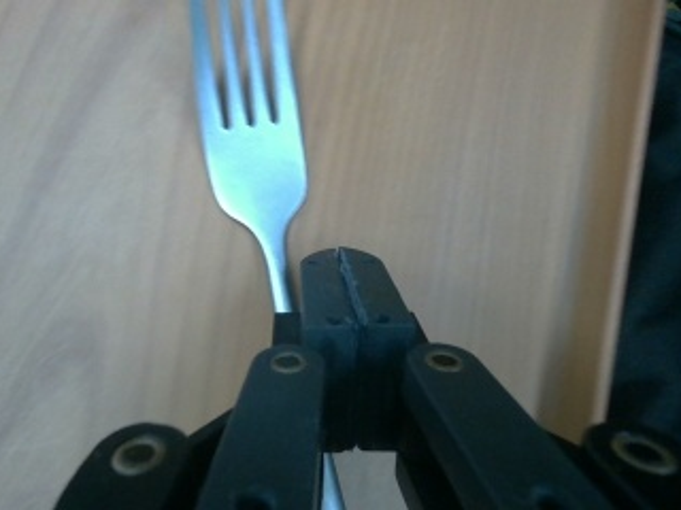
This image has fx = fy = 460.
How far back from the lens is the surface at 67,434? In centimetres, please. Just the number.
10.1
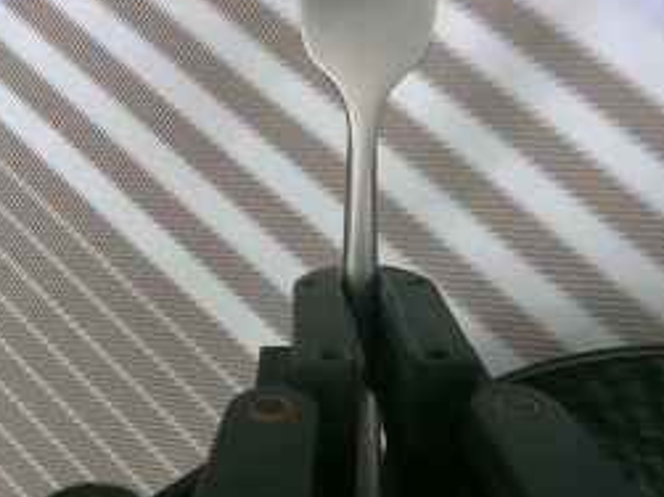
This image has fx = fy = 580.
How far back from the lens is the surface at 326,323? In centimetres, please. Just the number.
8.1
